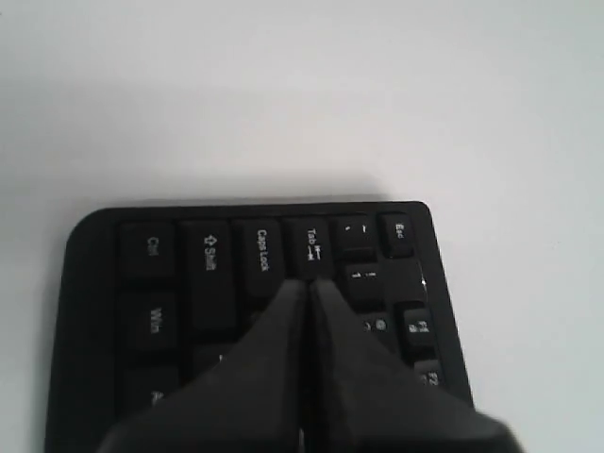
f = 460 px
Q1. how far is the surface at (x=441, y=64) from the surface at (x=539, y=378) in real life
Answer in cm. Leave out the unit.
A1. 16.2

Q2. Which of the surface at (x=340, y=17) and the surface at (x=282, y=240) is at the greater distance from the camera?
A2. surface at (x=340, y=17)

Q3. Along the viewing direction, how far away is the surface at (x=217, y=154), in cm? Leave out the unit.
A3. 18.9

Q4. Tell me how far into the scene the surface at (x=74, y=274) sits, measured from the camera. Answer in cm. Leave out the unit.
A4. 14.9

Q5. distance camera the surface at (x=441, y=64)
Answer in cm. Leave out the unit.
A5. 25.1

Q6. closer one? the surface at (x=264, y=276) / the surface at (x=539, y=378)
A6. surface at (x=264, y=276)

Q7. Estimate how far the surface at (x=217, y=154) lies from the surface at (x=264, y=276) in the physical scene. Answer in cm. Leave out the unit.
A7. 5.7

